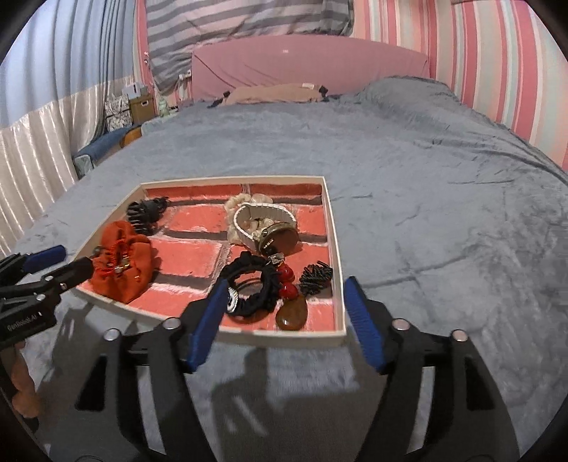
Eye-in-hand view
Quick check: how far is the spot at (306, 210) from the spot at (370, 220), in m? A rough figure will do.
0.09 m.
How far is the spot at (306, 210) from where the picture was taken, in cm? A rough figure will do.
31 cm.
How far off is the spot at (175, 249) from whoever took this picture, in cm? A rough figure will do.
25 cm.
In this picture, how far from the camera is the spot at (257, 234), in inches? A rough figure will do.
9 in.
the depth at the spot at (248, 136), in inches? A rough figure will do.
24 in.
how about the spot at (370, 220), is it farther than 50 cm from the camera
No.
